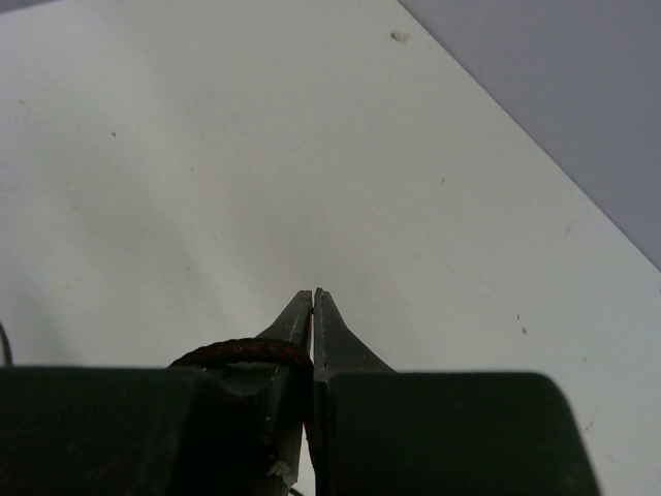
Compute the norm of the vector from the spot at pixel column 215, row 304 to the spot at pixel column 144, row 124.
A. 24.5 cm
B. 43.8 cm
A
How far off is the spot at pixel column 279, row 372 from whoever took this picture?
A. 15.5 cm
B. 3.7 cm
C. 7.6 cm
C
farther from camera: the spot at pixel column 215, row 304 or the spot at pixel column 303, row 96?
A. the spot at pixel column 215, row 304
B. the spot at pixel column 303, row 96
B
